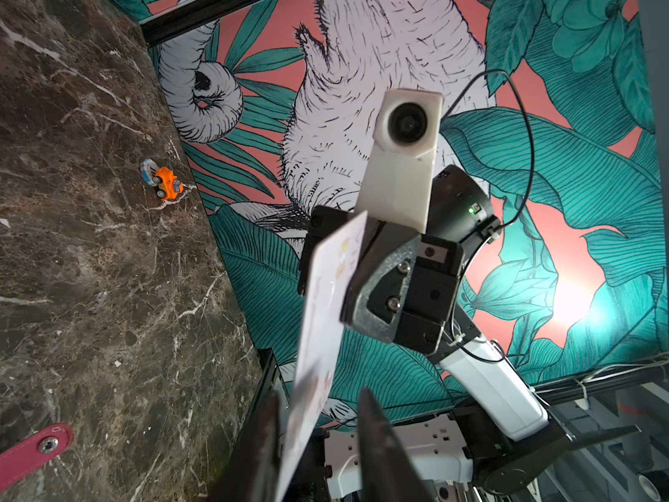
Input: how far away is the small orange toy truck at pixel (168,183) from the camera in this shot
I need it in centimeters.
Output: 42.2 cm.
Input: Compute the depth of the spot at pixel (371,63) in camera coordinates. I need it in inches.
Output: 23.4 in.
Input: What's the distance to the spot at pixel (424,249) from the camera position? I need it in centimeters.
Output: 19.1 cm.
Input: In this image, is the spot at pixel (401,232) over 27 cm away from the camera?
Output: No.
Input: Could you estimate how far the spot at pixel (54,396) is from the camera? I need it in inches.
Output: 8.7 in.
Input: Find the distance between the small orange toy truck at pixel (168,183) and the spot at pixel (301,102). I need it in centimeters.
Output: 33.6 cm.
